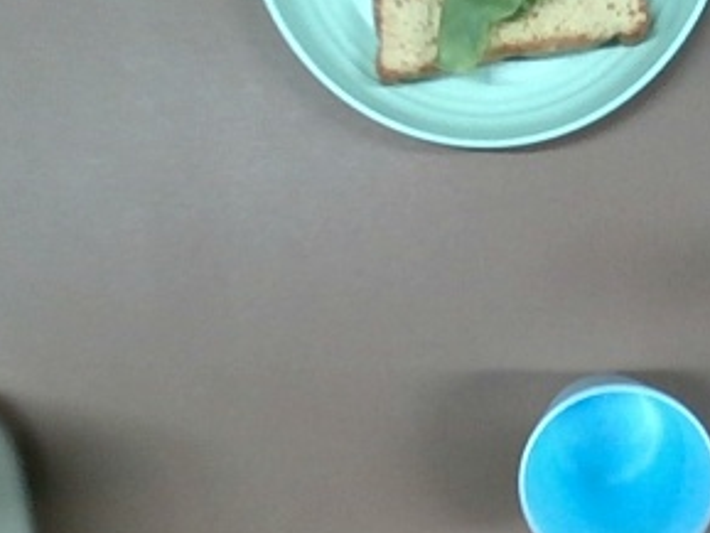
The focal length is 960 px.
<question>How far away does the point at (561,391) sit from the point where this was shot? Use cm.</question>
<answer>43.4 centimeters</answer>
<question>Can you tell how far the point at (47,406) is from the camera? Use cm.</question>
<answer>48.0 centimeters</answer>
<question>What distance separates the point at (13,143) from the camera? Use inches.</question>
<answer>18.6 inches</answer>
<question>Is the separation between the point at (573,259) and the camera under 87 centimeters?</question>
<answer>yes</answer>
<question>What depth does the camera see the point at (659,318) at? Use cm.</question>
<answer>42.3 centimeters</answer>
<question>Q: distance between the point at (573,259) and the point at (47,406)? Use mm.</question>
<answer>262 millimeters</answer>
